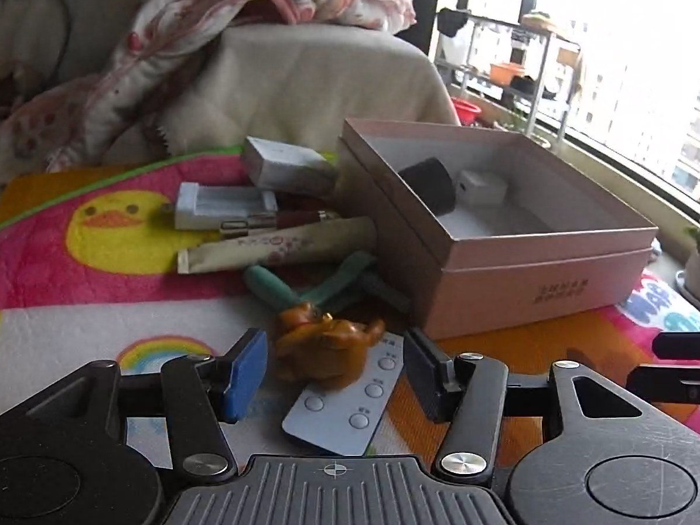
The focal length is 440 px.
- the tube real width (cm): 2
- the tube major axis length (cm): 13
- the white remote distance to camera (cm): 19
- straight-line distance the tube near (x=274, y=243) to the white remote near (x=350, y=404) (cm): 12
